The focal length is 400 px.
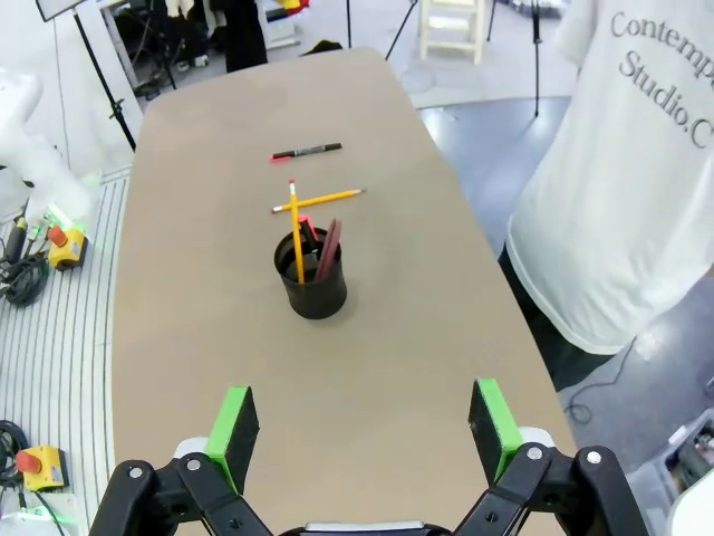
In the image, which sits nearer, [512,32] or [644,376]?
[644,376]

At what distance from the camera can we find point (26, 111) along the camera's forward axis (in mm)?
611

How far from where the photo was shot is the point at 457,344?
0.518m

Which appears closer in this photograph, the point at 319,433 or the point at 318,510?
the point at 318,510

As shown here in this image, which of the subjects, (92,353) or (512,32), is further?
(512,32)

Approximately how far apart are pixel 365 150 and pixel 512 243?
317 mm

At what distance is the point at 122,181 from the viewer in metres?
0.909

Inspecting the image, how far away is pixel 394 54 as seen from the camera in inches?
103.13

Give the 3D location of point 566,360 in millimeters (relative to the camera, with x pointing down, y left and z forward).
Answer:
(151, -388, 676)

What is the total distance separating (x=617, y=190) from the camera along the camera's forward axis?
1.402 ft

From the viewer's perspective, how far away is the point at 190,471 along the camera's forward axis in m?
0.091

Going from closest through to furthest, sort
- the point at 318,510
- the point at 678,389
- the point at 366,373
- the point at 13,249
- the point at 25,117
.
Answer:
the point at 318,510
the point at 366,373
the point at 25,117
the point at 13,249
the point at 678,389

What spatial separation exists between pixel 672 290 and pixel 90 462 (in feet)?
3.173

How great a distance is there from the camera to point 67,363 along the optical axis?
664mm

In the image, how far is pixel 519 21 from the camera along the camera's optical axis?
9.696ft

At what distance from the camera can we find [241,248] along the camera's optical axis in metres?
0.617

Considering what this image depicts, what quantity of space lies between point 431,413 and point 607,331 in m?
0.316

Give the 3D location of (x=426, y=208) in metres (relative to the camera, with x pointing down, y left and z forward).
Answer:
(-0.113, -0.111, 0.638)

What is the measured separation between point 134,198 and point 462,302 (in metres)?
0.623

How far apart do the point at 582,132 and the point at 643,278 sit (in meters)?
0.209

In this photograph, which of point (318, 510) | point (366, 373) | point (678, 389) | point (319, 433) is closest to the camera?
point (318, 510)

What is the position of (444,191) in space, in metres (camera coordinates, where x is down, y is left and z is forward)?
(-0.146, -0.145, 0.656)

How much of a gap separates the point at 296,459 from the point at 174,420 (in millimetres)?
174
